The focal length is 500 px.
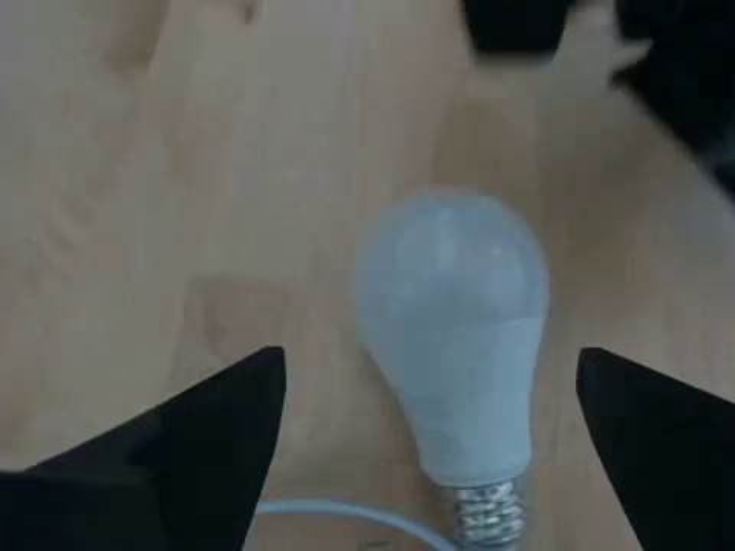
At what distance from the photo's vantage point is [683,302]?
0.18 m

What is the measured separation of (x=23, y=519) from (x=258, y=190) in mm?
164

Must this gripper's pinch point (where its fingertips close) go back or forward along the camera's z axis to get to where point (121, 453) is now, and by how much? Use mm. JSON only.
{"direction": "back", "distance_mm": 46}

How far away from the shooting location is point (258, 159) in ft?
0.66

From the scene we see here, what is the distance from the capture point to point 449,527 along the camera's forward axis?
15.1 centimetres

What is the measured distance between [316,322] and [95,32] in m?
0.17

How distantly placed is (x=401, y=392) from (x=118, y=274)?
11.2cm

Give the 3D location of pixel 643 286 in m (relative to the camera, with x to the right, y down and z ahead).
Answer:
(0.103, 0.004, 0.181)

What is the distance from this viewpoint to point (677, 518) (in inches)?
2.89

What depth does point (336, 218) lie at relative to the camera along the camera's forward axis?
0.628 feet

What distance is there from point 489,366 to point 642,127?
0.455 feet

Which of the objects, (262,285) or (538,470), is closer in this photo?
(538,470)

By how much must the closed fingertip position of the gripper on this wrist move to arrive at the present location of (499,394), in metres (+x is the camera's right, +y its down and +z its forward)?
(0.024, 0.015, 0.032)

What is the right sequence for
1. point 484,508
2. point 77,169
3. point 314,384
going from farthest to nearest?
point 77,169 > point 314,384 > point 484,508

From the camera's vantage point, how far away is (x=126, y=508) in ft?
0.18

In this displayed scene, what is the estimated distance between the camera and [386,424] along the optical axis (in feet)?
0.54

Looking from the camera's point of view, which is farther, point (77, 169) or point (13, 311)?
point (77, 169)

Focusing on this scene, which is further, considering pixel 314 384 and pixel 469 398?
pixel 314 384

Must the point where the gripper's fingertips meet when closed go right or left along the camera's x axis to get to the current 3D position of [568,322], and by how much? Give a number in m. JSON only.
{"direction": "right", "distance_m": 0.058}

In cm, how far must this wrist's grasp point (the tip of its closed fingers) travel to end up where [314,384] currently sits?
7.0

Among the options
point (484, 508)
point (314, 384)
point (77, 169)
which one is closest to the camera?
point (484, 508)

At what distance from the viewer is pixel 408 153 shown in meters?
0.20

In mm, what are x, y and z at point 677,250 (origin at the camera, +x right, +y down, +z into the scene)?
(119, -10, 187)

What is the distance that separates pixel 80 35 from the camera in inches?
8.89

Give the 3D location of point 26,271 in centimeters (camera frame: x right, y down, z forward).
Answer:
(-12.4, -0.1, 18.3)

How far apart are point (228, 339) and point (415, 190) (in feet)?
0.29

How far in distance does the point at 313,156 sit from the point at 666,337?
14.9 cm
